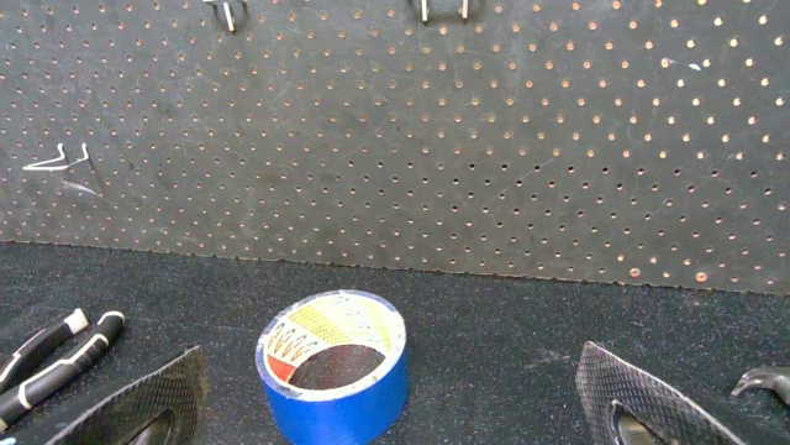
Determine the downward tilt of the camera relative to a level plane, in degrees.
30
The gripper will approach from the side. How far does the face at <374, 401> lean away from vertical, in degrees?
3
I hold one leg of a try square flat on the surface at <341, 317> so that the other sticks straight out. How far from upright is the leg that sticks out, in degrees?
88
